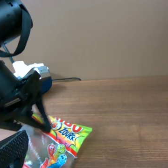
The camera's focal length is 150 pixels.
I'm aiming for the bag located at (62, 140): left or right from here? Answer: left
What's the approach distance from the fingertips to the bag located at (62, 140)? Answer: 0.150 m
